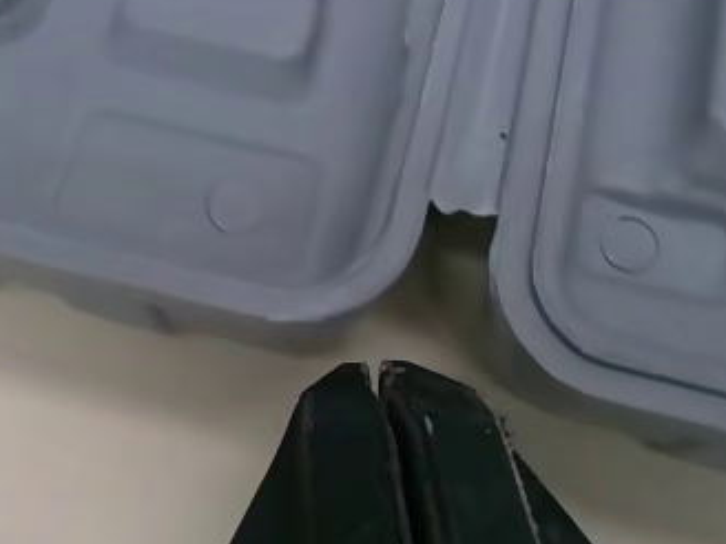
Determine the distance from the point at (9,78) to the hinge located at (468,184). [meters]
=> It comes to 0.066 m.
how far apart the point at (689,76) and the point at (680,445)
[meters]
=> My estimate is 0.050 m.
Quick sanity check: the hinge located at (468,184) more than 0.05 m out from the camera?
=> yes
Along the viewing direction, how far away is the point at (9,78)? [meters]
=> Roughly 0.119 m.
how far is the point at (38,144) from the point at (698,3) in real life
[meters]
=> Best guess: 0.095 m.
